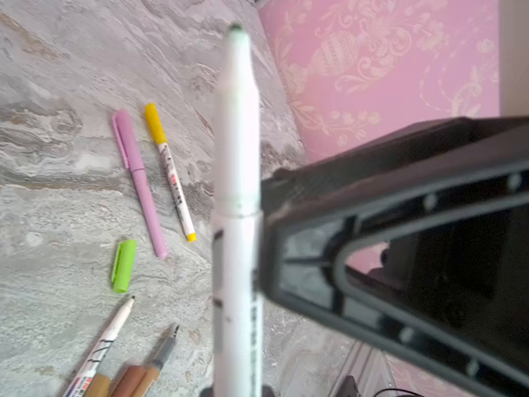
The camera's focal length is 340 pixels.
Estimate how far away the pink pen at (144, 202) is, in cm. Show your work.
Real size ≈ 13.5 cm
Edges: (118, 111), (160, 257)
Apparent size = √((160 − 118)² + (257 − 111)²) = 152 px
Depth = focal length × real size ÷ apparent size = 340 × 13.5 ÷ 152 = 30.2 cm
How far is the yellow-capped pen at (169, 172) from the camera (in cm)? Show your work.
Real size ≈ 14.2 cm
Edges: (148, 104), (192, 241)
Apparent size = √((192 − 148)² + (241 − 104)²) = 144 px
Depth = focal length × real size ÷ apparent size = 340 × 14.2 ÷ 144 = 33.5 cm
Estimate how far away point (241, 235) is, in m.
0.062
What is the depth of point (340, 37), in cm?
70.3
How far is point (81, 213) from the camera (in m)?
0.269
